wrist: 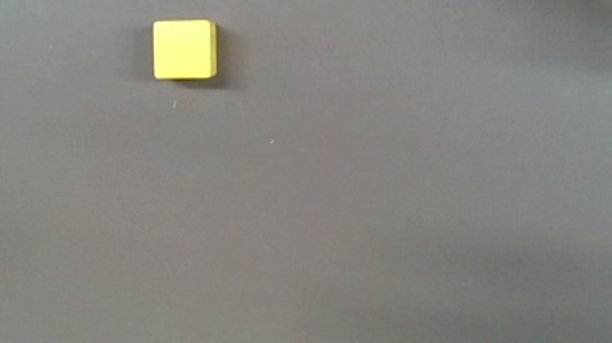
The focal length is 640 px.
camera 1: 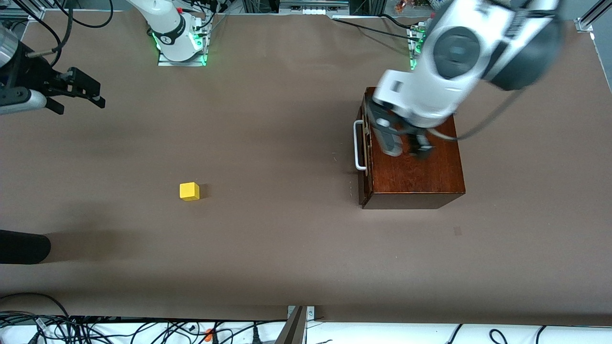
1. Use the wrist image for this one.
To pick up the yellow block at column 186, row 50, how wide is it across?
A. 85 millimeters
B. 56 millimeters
B
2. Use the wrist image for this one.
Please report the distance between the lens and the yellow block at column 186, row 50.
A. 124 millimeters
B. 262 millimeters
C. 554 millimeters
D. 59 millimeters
C
